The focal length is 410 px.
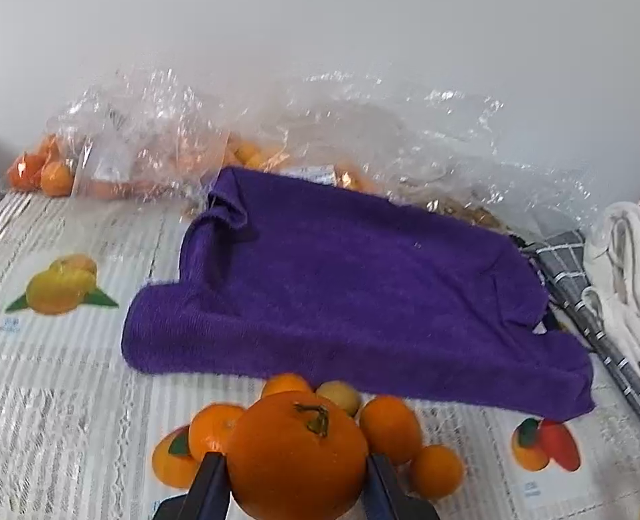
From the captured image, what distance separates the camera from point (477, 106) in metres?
0.432

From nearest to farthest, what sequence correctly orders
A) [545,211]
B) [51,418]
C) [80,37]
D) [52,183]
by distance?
[51,418] → [52,183] → [80,37] → [545,211]

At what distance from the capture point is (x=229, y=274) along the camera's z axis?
309 millimetres

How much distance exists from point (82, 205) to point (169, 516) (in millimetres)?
353

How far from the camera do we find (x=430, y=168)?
0.461 m

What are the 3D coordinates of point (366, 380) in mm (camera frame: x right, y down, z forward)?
(30, 76, 254)

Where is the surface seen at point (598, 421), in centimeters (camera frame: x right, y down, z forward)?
(27.4, 13.5, 30.9)

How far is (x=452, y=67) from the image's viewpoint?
46.7 centimetres

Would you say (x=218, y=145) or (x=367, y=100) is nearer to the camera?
(x=218, y=145)

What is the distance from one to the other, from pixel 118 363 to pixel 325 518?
184 mm

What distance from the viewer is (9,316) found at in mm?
228

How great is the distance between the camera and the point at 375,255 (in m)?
0.391

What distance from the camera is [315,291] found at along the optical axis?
32.3cm

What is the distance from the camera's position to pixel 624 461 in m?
0.278

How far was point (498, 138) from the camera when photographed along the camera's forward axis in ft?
1.473

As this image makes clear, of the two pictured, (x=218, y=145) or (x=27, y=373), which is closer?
(x=27, y=373)

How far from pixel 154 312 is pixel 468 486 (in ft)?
0.742

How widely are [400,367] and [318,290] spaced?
0.099 m

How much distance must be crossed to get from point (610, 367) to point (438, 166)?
30.4 centimetres

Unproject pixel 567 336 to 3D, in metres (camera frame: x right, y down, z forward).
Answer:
(0.234, 0.058, 0.333)

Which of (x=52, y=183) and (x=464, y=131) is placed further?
(x=464, y=131)

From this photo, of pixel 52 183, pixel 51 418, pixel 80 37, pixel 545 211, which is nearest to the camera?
pixel 51 418

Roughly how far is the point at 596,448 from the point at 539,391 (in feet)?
0.312
